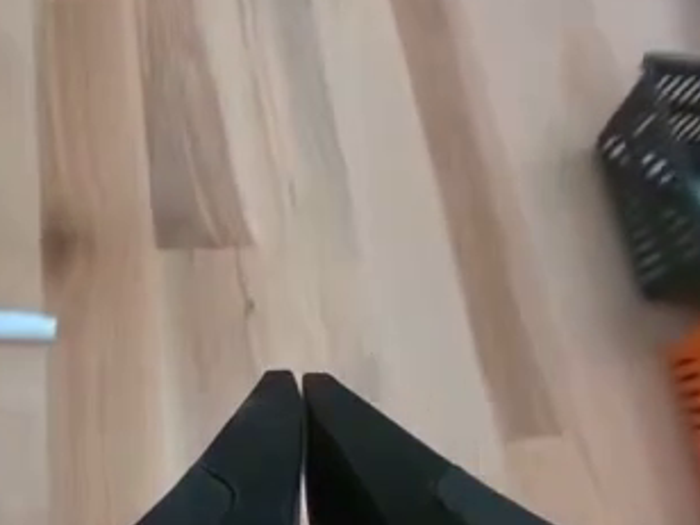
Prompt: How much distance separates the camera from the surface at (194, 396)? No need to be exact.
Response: 26 centimeters

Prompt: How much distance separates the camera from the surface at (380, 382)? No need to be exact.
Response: 30 centimeters

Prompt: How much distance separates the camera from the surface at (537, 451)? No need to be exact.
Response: 31 centimeters

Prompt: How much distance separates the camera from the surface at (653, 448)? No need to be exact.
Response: 34 centimeters

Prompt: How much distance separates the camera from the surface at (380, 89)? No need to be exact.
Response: 35 centimeters

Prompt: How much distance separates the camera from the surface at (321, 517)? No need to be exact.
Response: 9 centimeters

